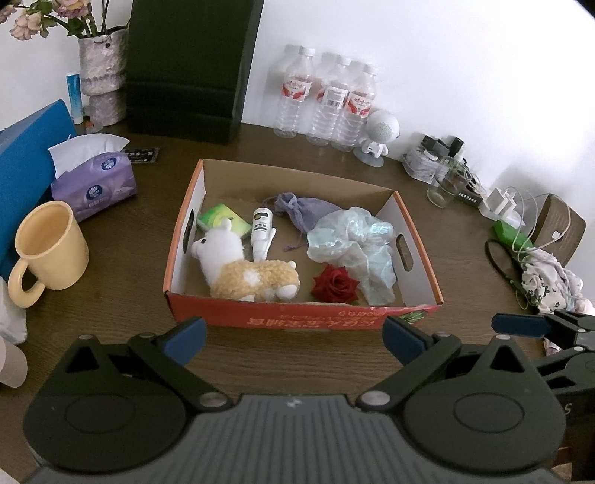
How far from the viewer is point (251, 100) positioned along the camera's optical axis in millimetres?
587

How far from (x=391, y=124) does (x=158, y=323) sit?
59.7 cm

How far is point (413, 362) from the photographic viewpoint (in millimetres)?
73

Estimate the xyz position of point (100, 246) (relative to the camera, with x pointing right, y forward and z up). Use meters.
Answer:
(-0.278, 0.327, 0.005)

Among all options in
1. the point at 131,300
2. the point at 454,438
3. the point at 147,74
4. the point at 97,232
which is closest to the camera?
the point at 454,438

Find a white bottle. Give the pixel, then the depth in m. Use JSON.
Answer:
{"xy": [262, 227], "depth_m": 0.380}

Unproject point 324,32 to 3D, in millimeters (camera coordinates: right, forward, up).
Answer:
(60, 455, 461)

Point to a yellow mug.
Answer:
(48,250)

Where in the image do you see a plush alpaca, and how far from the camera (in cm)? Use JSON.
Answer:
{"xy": [242, 272], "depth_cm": 29.3}

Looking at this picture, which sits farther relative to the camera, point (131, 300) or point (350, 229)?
point (350, 229)

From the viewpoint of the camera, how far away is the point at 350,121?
1.922ft

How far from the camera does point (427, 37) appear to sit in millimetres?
434

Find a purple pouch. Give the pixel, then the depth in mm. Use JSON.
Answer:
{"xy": [305, 212], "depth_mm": 423}

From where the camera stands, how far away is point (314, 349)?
321 mm

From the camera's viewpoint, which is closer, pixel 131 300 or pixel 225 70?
pixel 131 300

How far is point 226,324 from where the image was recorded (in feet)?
0.99

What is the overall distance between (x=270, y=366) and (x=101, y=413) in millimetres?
267

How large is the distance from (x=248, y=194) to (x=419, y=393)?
415 millimetres

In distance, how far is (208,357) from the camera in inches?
11.18

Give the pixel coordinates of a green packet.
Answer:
(219, 218)

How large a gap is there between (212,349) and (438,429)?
285 mm

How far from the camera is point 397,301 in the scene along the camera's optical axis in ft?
1.29

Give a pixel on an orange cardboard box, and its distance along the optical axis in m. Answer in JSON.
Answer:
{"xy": [298, 320], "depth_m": 0.305}
